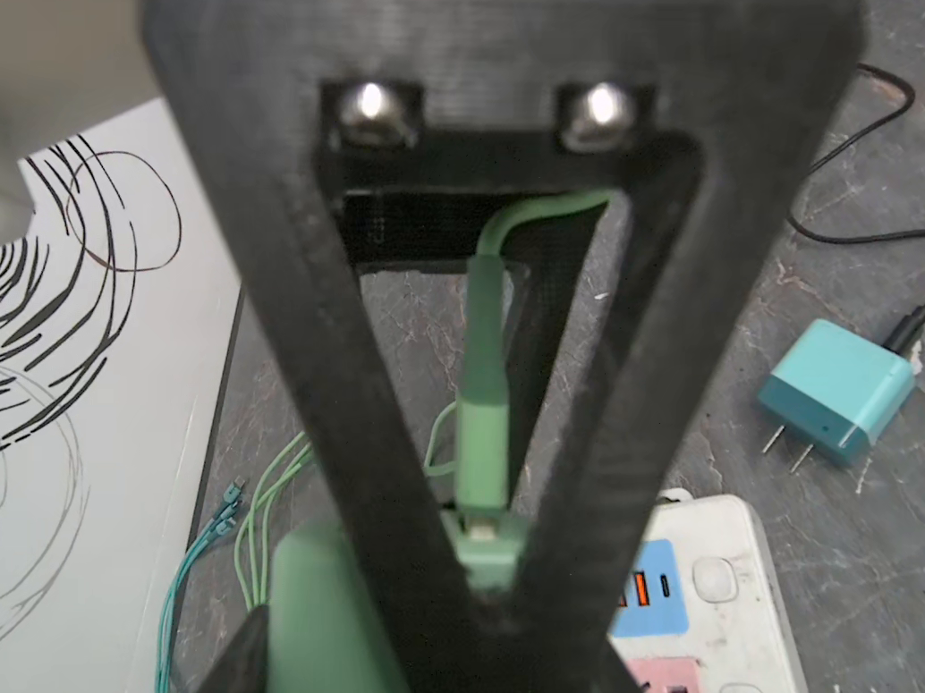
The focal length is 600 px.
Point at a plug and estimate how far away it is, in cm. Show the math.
Pixel: (835, 391)
Edges: (804, 441), (867, 339)
Size in pixels = √((867 - 804)² + (441 - 339)²) = 120 px
Actual size ≈ 4.8 cm
Distance from the camera = focal length × actual size / size in pixels = 600 × 4.8 / 120 = 24.0 cm
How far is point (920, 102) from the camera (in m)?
0.297
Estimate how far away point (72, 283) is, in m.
0.545
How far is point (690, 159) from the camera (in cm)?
5.7
